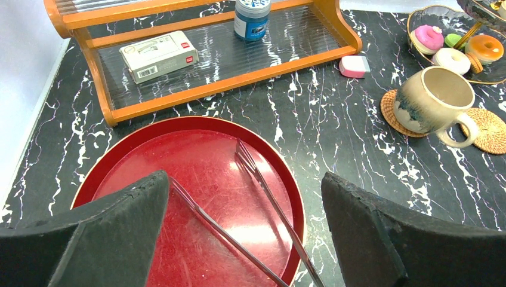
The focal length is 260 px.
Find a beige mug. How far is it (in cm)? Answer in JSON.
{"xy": [432, 99], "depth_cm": 37.9}
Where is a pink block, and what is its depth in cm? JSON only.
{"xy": [355, 66], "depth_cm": 49.8}
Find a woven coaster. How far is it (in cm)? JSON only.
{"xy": [391, 113], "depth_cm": 47.3}
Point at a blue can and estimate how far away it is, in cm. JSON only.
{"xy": [250, 18], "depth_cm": 46.5}
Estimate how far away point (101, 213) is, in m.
0.082
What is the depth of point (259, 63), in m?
0.486
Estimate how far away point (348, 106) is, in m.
0.477
